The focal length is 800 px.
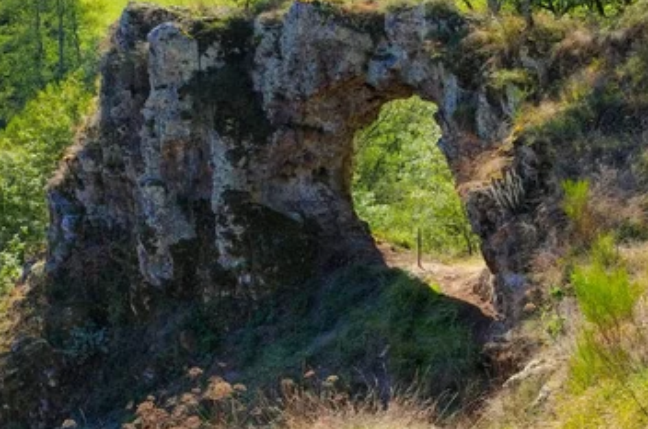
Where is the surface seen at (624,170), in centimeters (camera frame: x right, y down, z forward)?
(409, -60, 1108)

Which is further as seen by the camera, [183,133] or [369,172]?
[369,172]

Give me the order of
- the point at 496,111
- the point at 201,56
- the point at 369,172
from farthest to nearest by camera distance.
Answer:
1. the point at 369,172
2. the point at 201,56
3. the point at 496,111

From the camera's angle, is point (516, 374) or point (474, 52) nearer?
point (516, 374)

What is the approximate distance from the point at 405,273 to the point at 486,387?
4.41 metres

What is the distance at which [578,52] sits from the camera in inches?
518

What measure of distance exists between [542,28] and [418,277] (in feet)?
15.9

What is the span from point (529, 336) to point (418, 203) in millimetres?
12721

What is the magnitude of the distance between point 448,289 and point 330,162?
3.77 metres

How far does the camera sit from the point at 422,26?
567 inches

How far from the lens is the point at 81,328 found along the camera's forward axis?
1721cm

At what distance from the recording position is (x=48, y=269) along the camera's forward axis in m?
17.8

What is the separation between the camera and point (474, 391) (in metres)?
11.0

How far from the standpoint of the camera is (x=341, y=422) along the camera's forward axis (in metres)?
7.85

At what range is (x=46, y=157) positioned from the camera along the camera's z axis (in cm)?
2628

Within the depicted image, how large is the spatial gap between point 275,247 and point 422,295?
3.48m

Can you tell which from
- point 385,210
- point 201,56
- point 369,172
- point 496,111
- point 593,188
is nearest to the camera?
point 593,188

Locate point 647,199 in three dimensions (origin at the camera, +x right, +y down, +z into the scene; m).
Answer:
(4.12, -0.18, 10.40)

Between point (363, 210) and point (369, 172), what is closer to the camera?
point (363, 210)

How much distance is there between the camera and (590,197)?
10.8 m

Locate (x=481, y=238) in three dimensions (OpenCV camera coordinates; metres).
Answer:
(2.39, 0.37, 12.27)

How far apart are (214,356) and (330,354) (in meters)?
3.03

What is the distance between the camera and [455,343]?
40.7 feet
